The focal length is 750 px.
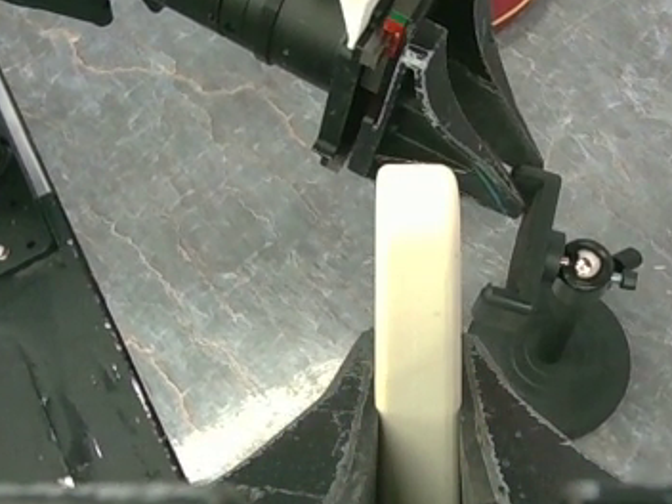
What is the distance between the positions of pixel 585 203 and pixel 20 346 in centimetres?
41.7

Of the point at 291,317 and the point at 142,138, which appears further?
the point at 142,138

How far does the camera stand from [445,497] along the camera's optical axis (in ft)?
0.322

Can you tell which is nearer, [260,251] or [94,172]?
[260,251]

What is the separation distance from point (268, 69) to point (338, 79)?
34.2 centimetres

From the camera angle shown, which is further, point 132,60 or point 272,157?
point 132,60

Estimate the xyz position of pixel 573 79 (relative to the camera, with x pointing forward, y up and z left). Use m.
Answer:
(0.586, 0.141, -0.193)

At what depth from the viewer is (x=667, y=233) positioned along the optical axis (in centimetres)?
52.2

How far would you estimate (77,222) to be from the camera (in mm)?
589

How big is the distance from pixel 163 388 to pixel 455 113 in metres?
0.314

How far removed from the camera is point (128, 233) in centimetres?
57.9

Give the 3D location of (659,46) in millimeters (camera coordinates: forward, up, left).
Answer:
(588, 171, -268)

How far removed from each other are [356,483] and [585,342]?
439 mm

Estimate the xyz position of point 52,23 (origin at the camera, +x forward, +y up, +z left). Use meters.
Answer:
(0.672, 0.196, 0.241)

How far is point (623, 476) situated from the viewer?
46.1 cm

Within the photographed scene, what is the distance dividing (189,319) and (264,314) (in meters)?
0.053

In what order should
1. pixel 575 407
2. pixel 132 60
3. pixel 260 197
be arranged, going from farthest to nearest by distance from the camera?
1. pixel 132 60
2. pixel 260 197
3. pixel 575 407

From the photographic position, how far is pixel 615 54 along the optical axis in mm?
590

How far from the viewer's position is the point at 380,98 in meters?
0.300

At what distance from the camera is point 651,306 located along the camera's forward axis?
503 mm

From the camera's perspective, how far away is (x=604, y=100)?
1.883ft

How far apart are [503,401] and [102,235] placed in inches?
20.37

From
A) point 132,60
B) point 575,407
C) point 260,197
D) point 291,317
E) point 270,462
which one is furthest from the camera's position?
point 132,60
